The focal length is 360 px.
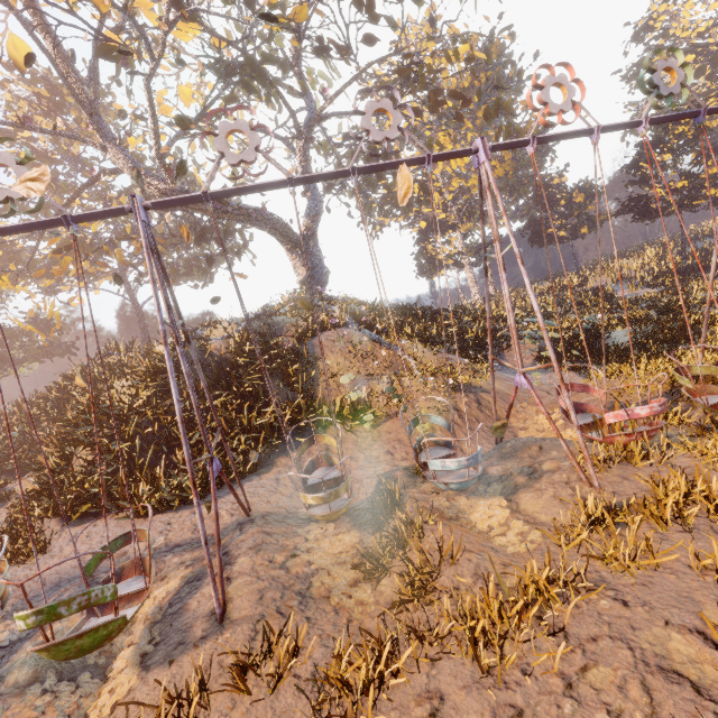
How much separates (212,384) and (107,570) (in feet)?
20.1

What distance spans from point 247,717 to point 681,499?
588 centimetres

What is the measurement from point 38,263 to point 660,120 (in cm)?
3936

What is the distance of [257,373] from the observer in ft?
40.7

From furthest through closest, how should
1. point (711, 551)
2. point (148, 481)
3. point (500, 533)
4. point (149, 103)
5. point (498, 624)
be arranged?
point (149, 103) → point (148, 481) → point (500, 533) → point (711, 551) → point (498, 624)

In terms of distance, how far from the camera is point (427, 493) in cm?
737

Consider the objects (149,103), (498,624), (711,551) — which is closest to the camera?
(498,624)

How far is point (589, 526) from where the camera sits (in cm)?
514

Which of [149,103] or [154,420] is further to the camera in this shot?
[149,103]

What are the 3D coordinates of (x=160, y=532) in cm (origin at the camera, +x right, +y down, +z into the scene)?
(-442, 387, 801)

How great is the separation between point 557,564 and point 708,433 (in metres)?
4.47

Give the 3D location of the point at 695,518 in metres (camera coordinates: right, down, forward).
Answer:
(4.45, 2.12, 4.75)

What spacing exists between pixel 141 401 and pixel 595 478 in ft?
43.4

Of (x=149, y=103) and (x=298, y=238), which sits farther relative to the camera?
(x=298, y=238)

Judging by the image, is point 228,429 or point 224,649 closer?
point 224,649

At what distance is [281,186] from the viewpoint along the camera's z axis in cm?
607

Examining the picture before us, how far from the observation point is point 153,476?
10188 millimetres

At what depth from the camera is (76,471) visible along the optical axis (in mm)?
10453

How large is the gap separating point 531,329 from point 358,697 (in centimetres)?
2144

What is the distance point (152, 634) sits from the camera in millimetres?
5434

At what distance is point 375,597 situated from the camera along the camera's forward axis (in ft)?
18.1

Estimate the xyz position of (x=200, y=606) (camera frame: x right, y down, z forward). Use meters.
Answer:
(-2.43, 3.79, 5.50)

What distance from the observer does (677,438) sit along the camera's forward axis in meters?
6.52
